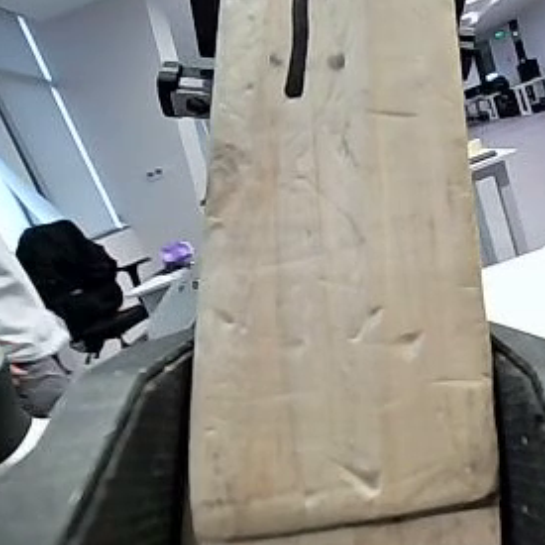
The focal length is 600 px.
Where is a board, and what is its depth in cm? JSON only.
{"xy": [341, 415], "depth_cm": 7.6}
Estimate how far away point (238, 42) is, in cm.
9.0
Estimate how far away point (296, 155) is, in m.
0.086
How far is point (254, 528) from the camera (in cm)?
7.3
